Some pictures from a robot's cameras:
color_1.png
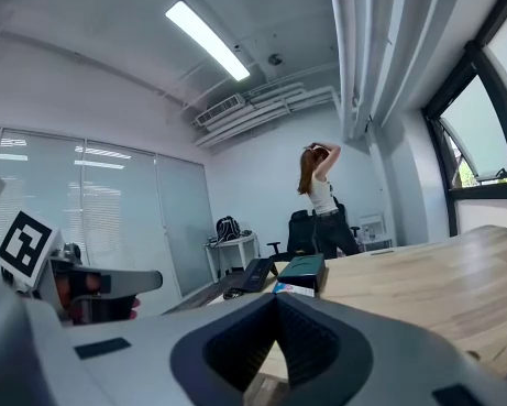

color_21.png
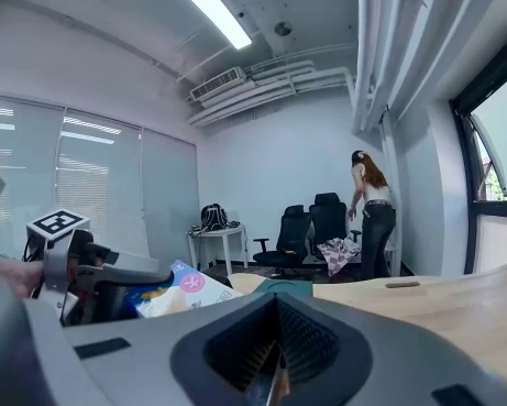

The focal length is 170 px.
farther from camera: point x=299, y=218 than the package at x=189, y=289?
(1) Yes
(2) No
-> (1) Yes
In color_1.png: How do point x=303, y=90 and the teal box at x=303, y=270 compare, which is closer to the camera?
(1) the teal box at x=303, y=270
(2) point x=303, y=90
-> (1) the teal box at x=303, y=270
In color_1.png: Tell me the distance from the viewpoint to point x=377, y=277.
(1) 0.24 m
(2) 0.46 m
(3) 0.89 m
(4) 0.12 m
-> (2) 0.46 m
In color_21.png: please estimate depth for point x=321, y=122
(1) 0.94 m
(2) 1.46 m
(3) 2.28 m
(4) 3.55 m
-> (3) 2.28 m
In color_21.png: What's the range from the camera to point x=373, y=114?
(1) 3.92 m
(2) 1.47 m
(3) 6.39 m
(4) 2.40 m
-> (2) 1.47 m
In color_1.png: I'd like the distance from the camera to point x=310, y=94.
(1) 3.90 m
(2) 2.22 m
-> (2) 2.22 m
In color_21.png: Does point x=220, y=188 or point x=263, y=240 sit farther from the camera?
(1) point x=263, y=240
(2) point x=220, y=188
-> (2) point x=220, y=188
